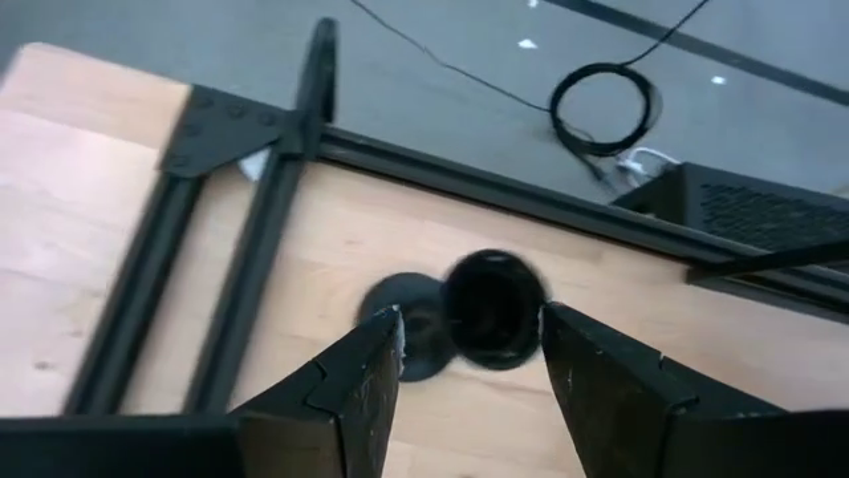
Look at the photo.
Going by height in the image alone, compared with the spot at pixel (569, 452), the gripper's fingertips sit higher.
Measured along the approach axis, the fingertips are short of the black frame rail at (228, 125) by 17.0 cm.
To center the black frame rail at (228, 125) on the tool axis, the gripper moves 13.1 cm to the left and 3.4 cm up.
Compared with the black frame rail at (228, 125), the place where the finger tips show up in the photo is lower.
